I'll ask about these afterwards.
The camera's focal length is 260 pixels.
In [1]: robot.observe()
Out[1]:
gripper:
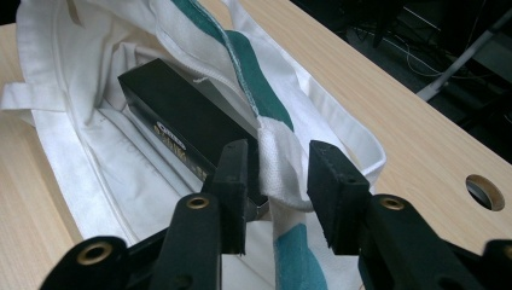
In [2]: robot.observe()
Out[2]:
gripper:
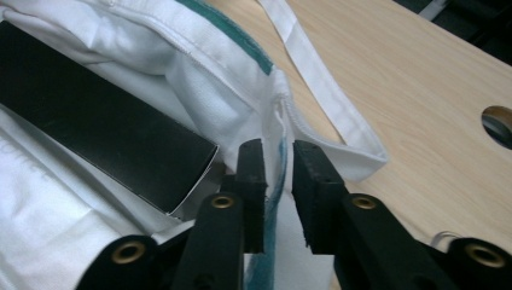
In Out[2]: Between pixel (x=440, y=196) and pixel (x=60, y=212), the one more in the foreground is pixel (x=60, y=212).
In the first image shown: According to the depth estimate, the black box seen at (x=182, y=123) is 0.233 m from the camera.
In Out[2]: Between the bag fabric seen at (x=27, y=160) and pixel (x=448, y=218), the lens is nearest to the bag fabric seen at (x=27, y=160).
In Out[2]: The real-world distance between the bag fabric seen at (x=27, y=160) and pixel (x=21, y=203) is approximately 0.030 m.
